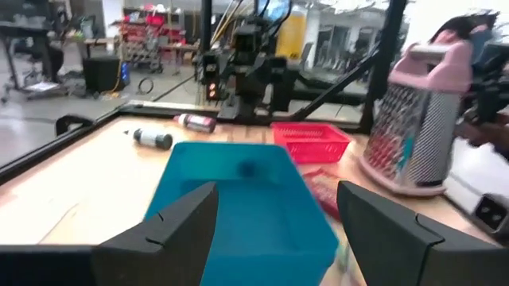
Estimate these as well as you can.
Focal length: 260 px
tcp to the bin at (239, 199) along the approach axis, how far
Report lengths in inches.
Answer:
About 10.0 in.
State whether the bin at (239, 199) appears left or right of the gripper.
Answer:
Left.
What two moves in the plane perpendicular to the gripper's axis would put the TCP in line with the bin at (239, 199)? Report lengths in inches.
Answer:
Left: 1.5 in and down: 6.4 in.
